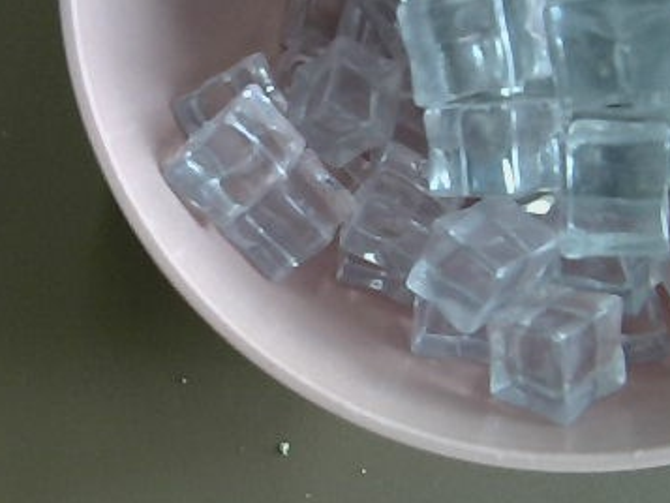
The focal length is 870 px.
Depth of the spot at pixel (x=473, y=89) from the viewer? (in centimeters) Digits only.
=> 19.0
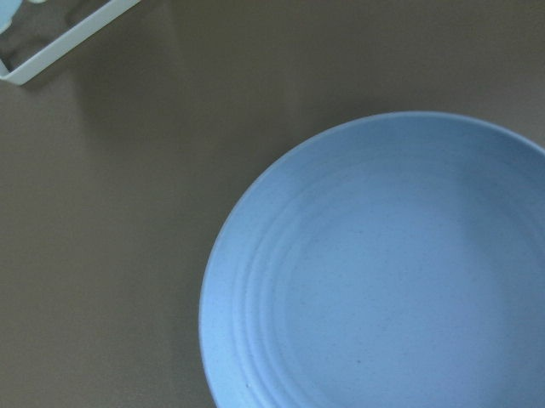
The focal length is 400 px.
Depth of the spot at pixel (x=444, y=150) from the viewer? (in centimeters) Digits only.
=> 21.6
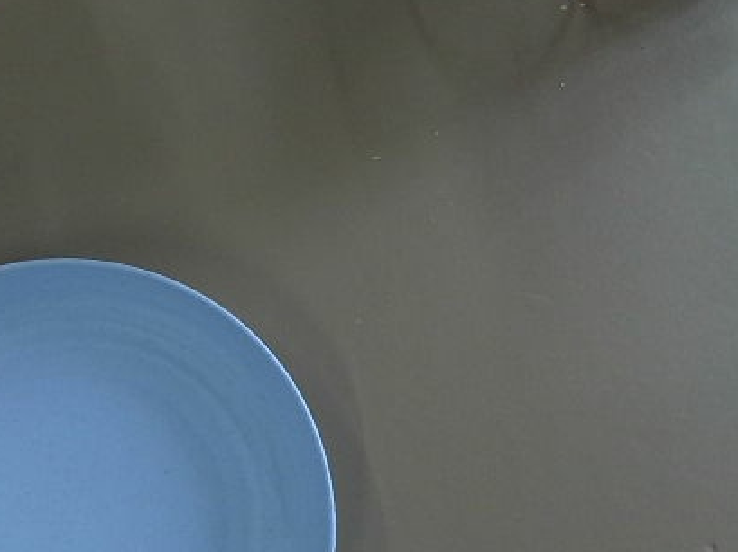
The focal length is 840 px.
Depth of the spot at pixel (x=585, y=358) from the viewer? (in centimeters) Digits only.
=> 39.7
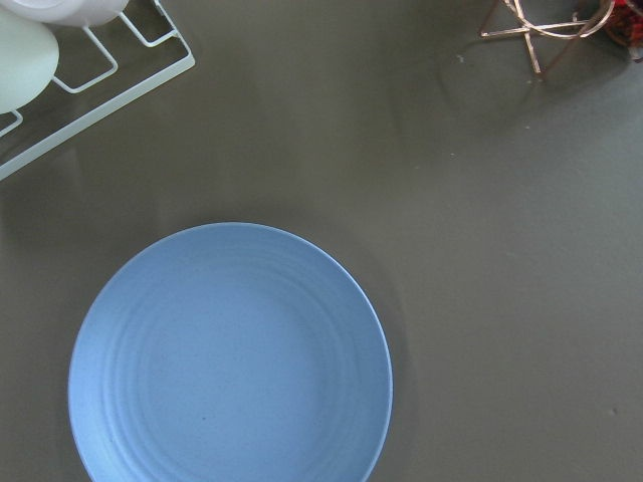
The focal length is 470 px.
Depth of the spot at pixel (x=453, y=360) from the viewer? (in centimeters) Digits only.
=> 35.8
